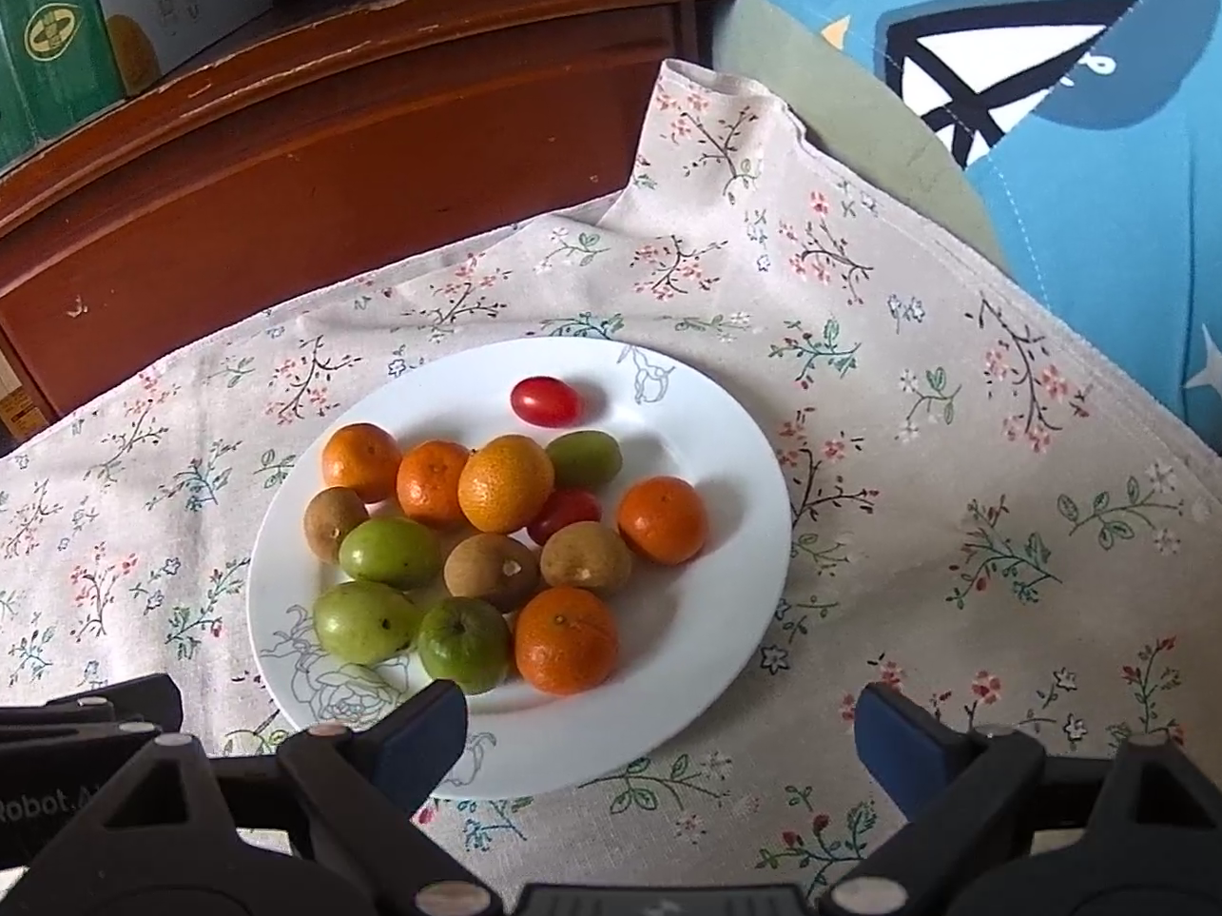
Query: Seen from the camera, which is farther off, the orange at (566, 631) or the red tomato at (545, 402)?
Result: The red tomato.
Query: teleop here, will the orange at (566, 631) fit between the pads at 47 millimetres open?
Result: Yes.
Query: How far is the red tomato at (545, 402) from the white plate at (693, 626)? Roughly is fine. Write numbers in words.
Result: One hundred fourteen millimetres.
